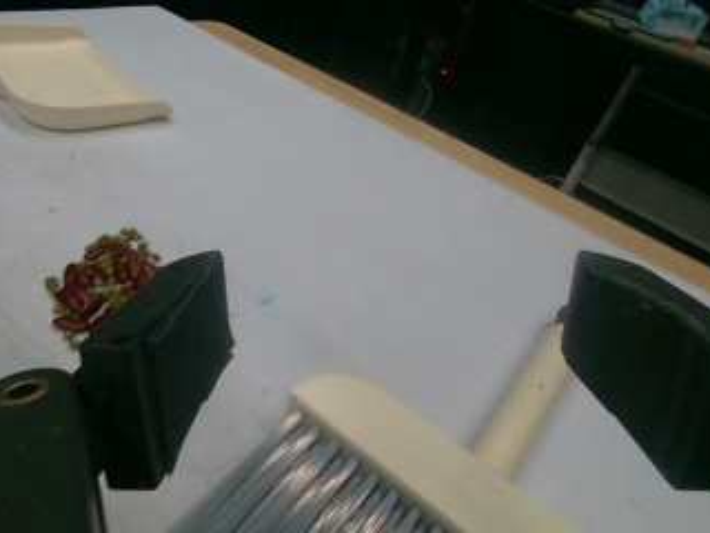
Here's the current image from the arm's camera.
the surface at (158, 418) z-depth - 68 mm.
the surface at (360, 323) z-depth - 267 mm.
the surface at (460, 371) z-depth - 256 mm.
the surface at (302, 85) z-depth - 519 mm.
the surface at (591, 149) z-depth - 1531 mm.
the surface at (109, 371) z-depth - 64 mm.
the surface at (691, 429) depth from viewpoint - 67 mm.
